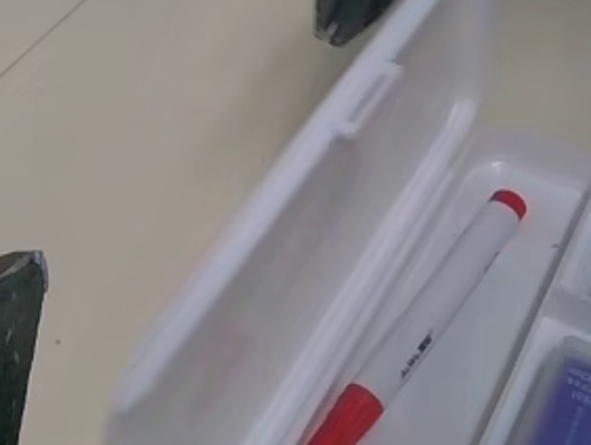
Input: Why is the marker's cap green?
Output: It isn't green; it's red.
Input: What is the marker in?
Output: The marker is in an open white plastic case.
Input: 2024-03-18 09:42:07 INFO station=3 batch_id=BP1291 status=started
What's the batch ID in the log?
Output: The batch ID in the log is BP1291.
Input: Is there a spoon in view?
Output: No, there's no spoon.
Input: Depth estimate for the red marker at <420, 334>, please. Give it in m. Number only.
Output: 0.26
